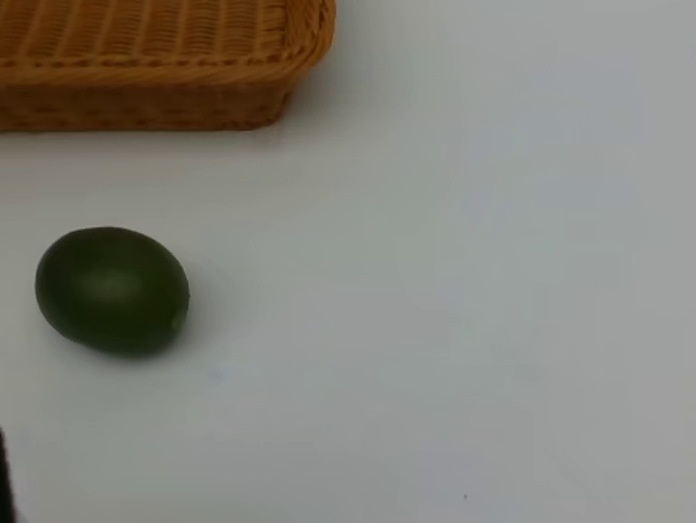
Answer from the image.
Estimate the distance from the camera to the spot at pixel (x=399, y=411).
440 millimeters
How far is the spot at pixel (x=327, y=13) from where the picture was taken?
540 millimeters
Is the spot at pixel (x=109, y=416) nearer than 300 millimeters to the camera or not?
No
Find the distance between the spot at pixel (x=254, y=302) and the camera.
481 millimeters
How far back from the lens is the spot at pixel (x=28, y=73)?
494 millimeters
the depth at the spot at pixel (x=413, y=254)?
501 millimeters
